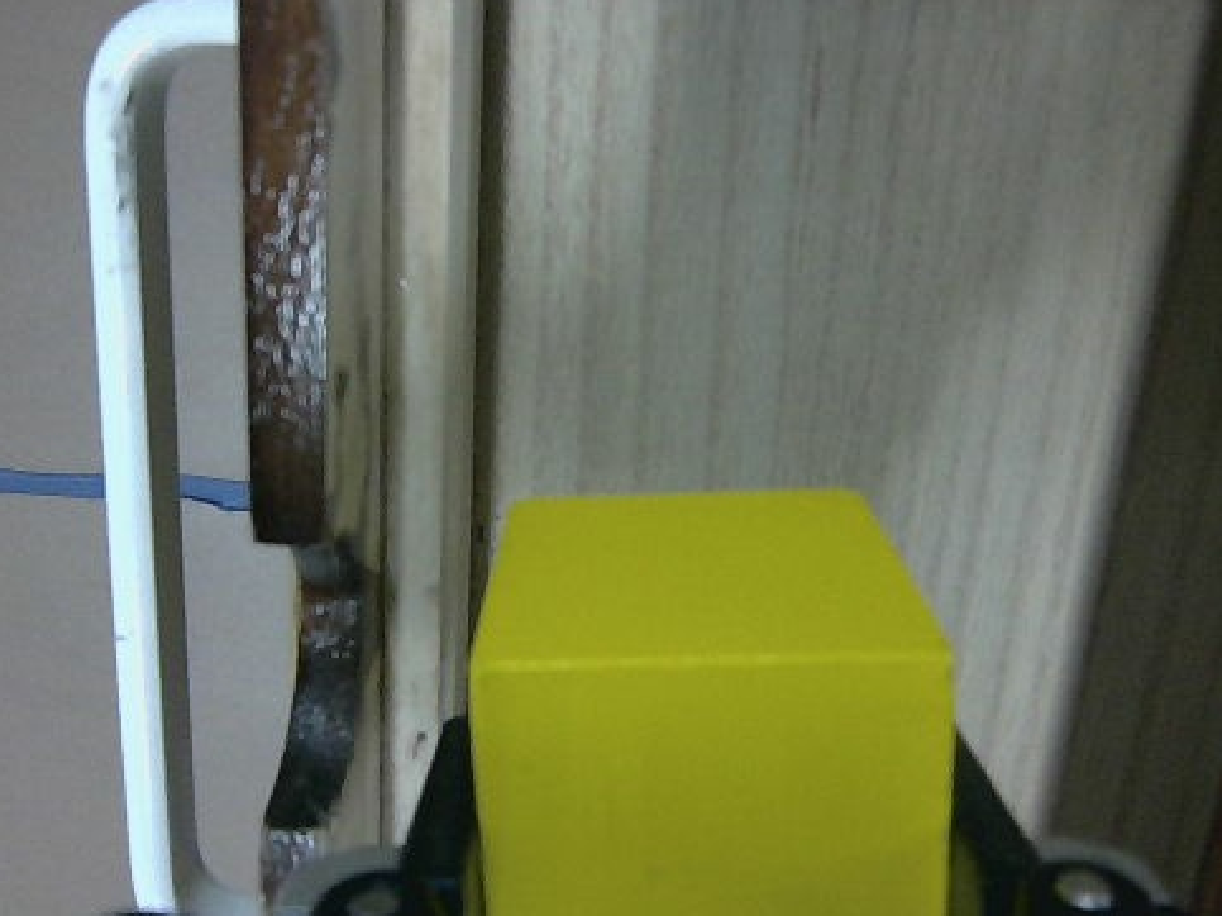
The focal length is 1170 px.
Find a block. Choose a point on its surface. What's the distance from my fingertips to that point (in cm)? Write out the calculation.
Where the fingertips would meet: at (694, 779), depth ≈ 16.0 cm
Block: at (712, 671), depth ≈ 12.5 cm
Ahead = object depth − fingertip depth = 12.5 − 16.0 = -3.5 cm
Right of the fingertips ≈ -0.1 cm
Down from the fingertips ≈ -2.4 cm
Straight-line distance = √(ahead² + right² + down²) = √((-3.5)² + (-0.1)² + (-2.4)²) = 4.2 cm
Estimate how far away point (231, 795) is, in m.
0.374
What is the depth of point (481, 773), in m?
0.128
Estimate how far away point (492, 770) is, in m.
0.128
